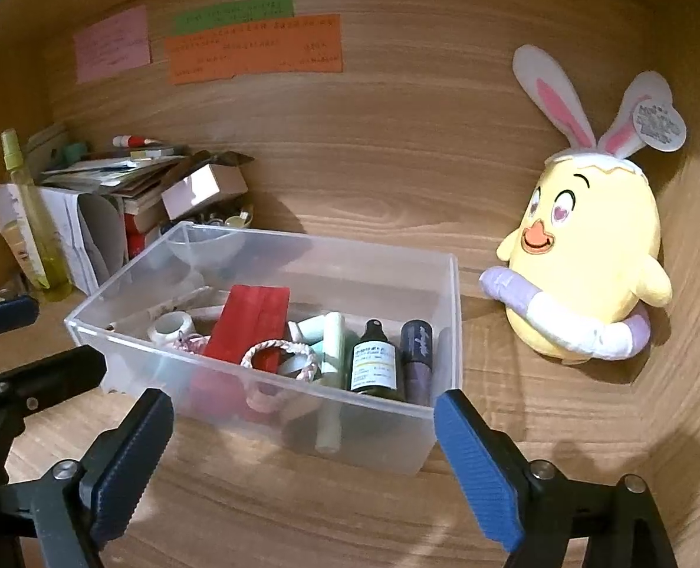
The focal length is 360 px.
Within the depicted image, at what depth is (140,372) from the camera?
8.23 inches

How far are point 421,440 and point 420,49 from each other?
0.333m

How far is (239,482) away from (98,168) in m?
0.356

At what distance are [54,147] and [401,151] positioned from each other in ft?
1.565

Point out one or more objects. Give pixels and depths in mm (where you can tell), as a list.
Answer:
- dark purple tube (417, 359): 257 mm
- braided hair tie (279, 359)

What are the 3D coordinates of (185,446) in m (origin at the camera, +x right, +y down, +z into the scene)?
(-0.110, 0.112, 0.212)

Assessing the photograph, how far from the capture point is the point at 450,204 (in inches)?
14.91

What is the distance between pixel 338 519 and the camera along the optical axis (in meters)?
0.179

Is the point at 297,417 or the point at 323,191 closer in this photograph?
the point at 297,417

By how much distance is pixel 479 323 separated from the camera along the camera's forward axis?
33.5 centimetres

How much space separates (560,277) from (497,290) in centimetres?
5.3

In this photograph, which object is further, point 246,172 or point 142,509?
point 246,172

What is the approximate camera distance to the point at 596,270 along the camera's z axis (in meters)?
0.218

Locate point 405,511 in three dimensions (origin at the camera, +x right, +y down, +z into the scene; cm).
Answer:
(3.7, 13.4, 18.5)

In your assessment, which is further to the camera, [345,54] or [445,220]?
[445,220]

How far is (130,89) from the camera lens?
0.365 m

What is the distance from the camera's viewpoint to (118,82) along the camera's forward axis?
360 millimetres

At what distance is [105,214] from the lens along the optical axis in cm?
31.5
